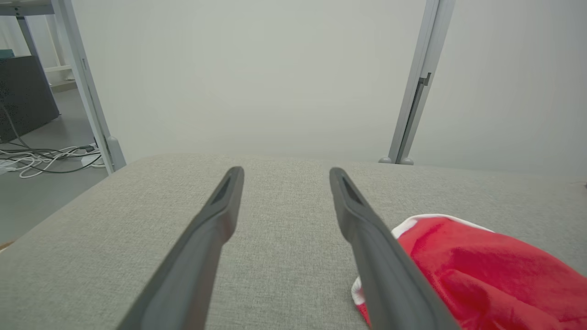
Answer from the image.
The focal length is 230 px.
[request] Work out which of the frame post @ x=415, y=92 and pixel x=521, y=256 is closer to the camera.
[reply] Pixel x=521, y=256.
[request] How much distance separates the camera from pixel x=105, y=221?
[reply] About 27.4 cm.
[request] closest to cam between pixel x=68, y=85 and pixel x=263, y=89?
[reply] Pixel x=263, y=89.
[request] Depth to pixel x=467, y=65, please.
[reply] About 58.5 cm.
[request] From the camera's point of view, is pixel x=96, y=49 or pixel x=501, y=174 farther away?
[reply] Pixel x=96, y=49.
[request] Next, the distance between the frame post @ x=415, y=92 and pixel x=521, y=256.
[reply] About 56.7 cm.
